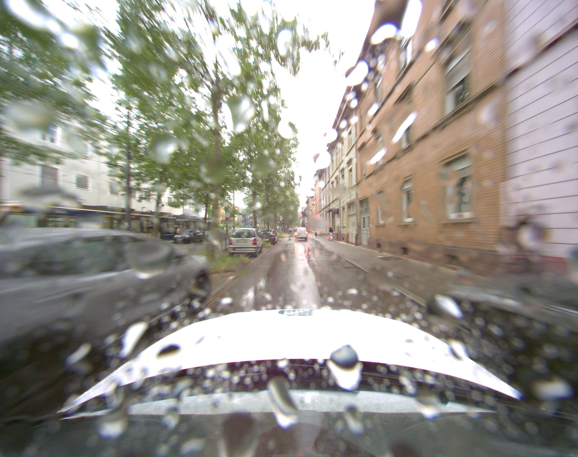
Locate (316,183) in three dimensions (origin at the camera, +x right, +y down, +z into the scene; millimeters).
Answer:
(5122, -9337, 46578)

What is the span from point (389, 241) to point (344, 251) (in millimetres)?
3483

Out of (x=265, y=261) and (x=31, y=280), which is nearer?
(x=31, y=280)

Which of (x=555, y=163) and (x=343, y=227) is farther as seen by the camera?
(x=343, y=227)

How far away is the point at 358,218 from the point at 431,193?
350 inches

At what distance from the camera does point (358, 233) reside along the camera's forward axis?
54.6 ft

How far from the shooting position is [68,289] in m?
1.84

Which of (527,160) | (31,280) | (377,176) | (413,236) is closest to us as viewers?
(31,280)

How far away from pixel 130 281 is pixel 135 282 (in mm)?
94

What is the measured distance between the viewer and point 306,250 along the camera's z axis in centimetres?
2960

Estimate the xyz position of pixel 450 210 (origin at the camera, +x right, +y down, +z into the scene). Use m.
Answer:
(5.18, -0.55, 7.10)

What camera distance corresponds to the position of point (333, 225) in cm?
2814

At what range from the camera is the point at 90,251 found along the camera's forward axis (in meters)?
2.22

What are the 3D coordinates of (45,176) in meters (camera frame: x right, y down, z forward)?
(-22.37, -4.54, 19.55)

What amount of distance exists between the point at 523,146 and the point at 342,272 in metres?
5.34

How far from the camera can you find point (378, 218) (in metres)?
12.6

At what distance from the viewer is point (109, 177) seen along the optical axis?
2617 cm

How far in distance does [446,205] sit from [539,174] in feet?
9.26

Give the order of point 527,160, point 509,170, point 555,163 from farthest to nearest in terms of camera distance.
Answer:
point 509,170 → point 527,160 → point 555,163

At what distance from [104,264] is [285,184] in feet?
90.5

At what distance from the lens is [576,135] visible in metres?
3.74

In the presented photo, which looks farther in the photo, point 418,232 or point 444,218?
point 418,232

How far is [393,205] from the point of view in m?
10.7
